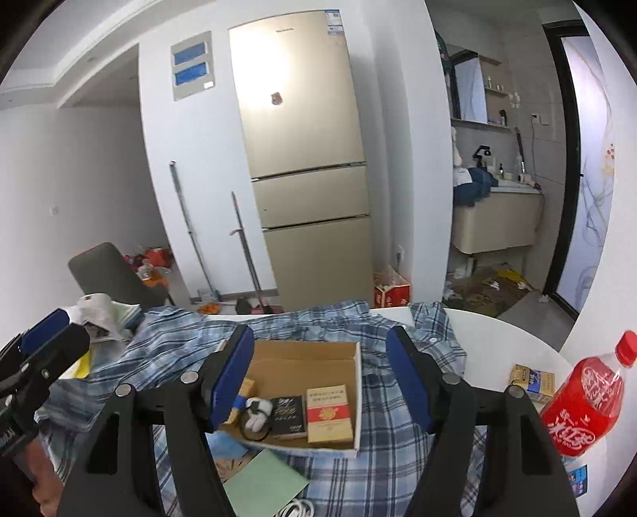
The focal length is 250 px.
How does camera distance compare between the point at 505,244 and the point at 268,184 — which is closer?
the point at 268,184

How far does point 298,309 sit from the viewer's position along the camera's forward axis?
1.36 metres

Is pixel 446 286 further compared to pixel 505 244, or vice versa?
pixel 446 286

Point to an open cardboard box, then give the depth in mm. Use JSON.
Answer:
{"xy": [311, 358], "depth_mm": 395}

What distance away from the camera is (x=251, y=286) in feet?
6.16

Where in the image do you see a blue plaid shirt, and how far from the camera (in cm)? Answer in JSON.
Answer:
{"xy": [398, 449], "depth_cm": 23.2}

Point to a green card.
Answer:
(265, 487)

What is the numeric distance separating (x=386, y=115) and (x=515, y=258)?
1667 mm

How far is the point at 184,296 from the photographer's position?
2.05m

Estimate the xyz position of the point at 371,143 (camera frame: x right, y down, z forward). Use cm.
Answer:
(35.0, -80.0, 143.4)

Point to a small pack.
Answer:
[534, 381]

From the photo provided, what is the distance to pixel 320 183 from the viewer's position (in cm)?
104.9

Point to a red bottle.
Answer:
[585, 401]

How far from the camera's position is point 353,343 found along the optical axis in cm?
37.1

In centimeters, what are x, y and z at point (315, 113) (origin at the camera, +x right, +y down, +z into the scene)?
(-1.1, -65.2, 90.2)

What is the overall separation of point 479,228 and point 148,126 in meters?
2.33

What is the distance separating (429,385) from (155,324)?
1.872ft

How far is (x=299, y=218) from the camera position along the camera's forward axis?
3.690 feet

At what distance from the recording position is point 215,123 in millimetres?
1309

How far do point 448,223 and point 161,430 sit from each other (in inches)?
56.90

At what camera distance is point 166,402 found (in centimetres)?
6.0

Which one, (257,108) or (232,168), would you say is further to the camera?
(232,168)
